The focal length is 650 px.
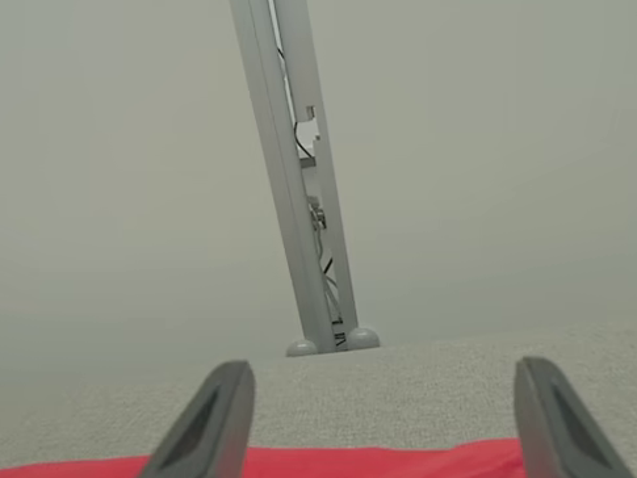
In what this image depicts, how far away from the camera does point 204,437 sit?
89 mm

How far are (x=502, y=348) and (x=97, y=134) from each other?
47.4 centimetres

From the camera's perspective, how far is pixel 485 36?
633 mm

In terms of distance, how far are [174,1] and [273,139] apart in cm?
16.1

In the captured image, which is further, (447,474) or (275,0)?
(275,0)

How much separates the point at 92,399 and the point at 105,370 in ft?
1.135

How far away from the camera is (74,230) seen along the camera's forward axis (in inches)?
28.48

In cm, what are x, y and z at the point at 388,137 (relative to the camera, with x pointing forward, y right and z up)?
(67.9, 7.3, 10.6)

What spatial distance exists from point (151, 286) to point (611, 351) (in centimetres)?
50.9

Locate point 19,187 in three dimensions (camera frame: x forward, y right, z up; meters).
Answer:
(0.710, -0.315, 0.054)

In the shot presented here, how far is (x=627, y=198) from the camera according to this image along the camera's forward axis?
26.23 inches

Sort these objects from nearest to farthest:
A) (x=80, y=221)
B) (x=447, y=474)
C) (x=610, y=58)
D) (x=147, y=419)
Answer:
(x=447, y=474), (x=147, y=419), (x=610, y=58), (x=80, y=221)

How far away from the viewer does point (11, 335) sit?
2.524 feet

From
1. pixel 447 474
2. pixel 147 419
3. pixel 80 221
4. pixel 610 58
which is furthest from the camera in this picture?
pixel 80 221

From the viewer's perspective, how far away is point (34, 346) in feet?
2.532

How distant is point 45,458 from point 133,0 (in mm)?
446

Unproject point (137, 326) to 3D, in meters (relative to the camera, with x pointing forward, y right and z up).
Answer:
(0.759, -0.208, -0.101)

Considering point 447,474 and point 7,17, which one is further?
point 7,17

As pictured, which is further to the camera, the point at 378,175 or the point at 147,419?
the point at 378,175

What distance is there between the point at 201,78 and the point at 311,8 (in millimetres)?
130

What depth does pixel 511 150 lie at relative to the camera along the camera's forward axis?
26.24 inches

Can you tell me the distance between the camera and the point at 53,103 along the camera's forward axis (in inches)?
26.78

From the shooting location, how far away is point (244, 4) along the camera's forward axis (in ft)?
2.112
